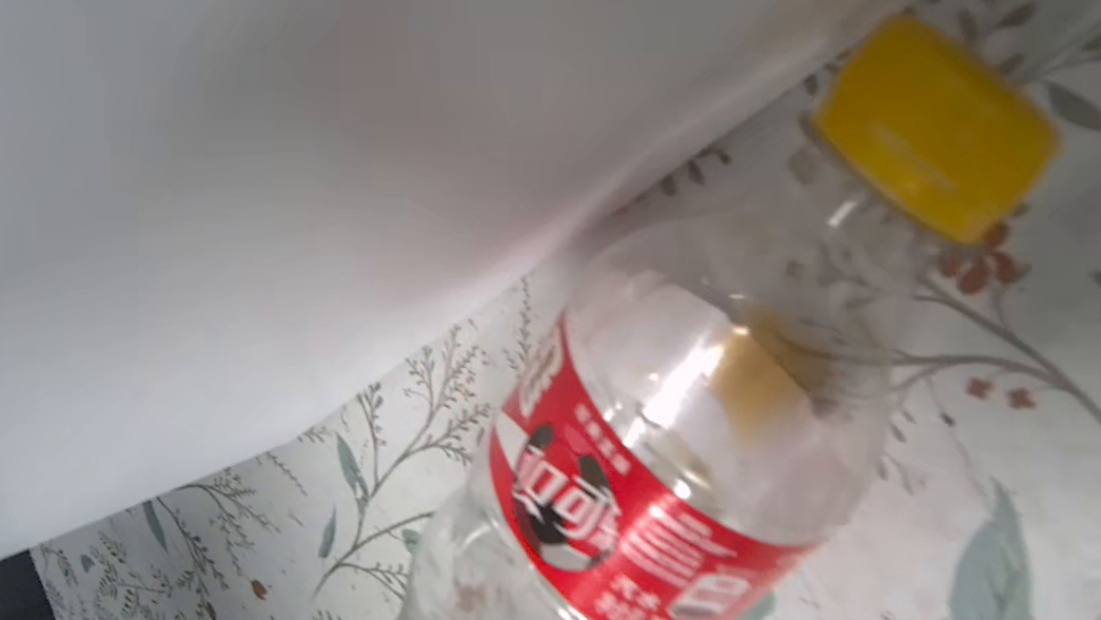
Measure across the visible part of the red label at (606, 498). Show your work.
Actual span ~ 5.3 cm
Edge pixels: (504, 402), (733, 617)
Apparent span = sqrt((733 - 504)**2 + (617 - 402)**2) = 314 px
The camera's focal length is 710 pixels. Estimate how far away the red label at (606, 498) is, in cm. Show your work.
Depth = focal length * actual span / apparent span = 710 * 5.3 / 314 = 12.0 cm
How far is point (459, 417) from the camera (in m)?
0.218
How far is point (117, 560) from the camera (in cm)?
41.9
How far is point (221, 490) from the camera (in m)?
0.321
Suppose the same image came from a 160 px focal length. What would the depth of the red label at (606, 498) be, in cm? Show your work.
Depth = focal length * actual span / apparent span = 160 * 5.3 / 314 = 2.7 cm
